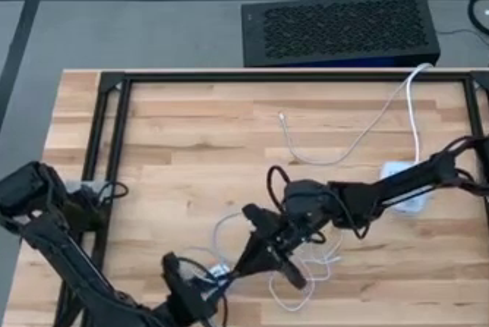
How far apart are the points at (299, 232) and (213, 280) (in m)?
0.169
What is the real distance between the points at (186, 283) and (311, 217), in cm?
23.2
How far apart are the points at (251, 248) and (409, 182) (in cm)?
30.8
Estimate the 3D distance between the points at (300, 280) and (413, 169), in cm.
26.4
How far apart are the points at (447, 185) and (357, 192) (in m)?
0.156
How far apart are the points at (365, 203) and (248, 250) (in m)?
0.230
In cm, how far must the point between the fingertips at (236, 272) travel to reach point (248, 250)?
4.5
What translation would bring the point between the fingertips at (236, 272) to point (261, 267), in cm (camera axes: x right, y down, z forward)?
4.5, -0.9, -0.4
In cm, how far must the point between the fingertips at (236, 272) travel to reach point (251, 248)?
5.0
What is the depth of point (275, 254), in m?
0.826
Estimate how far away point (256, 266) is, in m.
0.835
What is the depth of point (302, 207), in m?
0.757
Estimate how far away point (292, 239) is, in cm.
82.5
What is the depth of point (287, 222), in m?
0.830
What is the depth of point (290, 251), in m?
0.847
